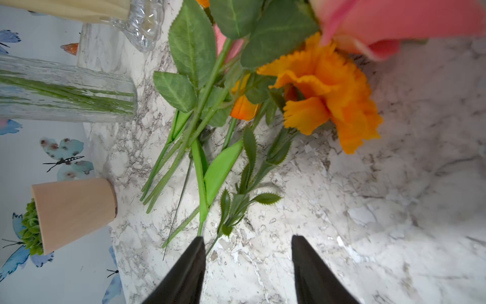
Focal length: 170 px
1. If you were aiming the camera, would you swing it left or right to put the pink tulip near (x=368, y=25) dead centre?
right
2. In Hebrew reading order, which of the pink tulip near (x=368, y=25) or the green stem near (x=230, y=128) would be read first?
the pink tulip
3. A caption banner slides in from one edge of the photo. From which edge, top or bottom, must it come to cover the pink tulip near (x=368, y=25) before the green stem near (x=230, y=128)?
top
